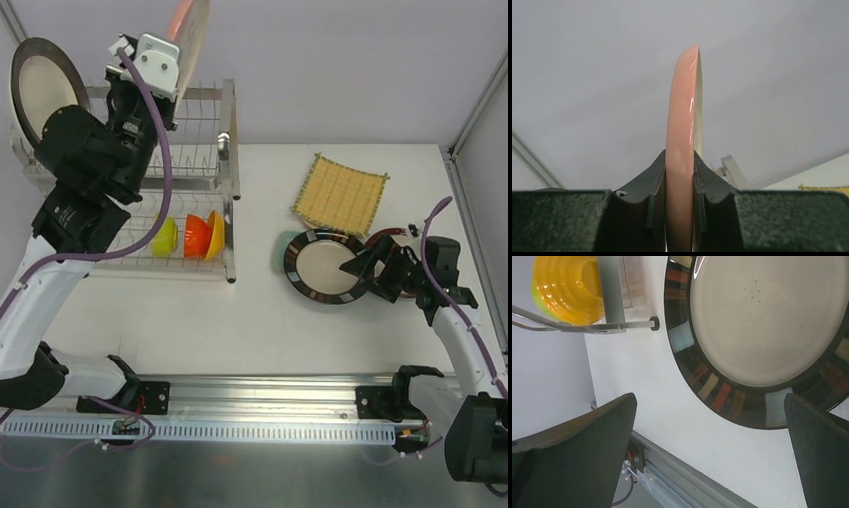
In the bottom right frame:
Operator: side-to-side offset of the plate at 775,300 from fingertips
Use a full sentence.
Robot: Relative to the jaws, the side-to-side position of the plate at 775,300 is 0.053 m right.
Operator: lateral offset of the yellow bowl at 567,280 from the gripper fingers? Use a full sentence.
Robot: The side-to-side move that centers the gripper on the yellow bowl at 567,280 is 0.195 m left.
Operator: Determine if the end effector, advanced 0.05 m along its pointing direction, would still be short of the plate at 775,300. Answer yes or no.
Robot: yes
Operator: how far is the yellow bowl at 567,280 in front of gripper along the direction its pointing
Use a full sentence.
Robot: The remaining forward travel before the fingers are even with the yellow bowl at 567,280 is 0.234 m.
